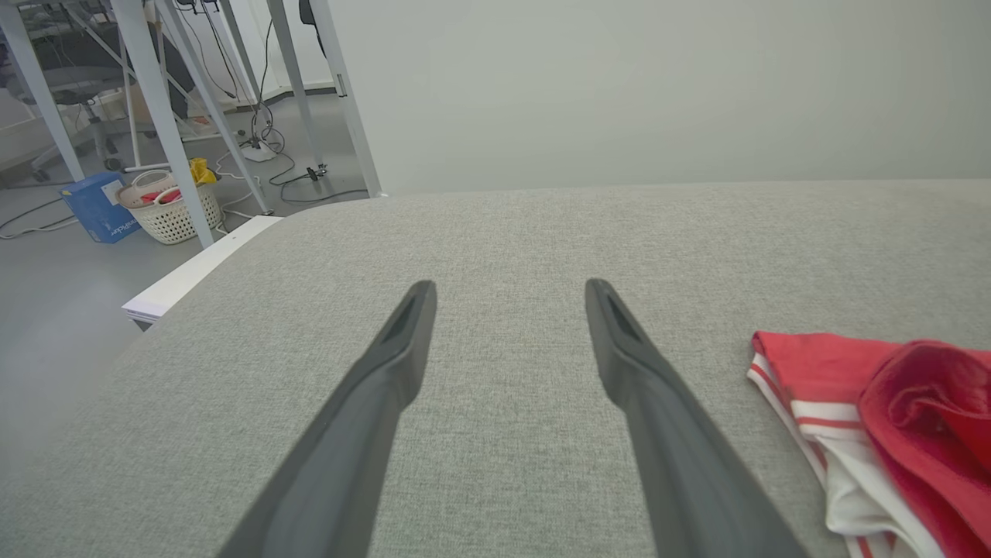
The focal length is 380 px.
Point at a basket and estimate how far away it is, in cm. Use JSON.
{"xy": [163, 218], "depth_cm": 116.4}
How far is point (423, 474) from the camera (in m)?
0.181
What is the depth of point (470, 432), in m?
0.194
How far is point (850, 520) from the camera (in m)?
0.145
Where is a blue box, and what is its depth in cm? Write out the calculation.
Position in the image: (108, 222)
Endpoints: (88, 178), (115, 241)
Size in pixels = √((115 - 88)² + (241 - 178)²) = 69 px
Physical size ≈ 23.0 cm
Depth = focal length · physical size / size in pixels = 380 · 23.0 / 69 = 126.7 cm
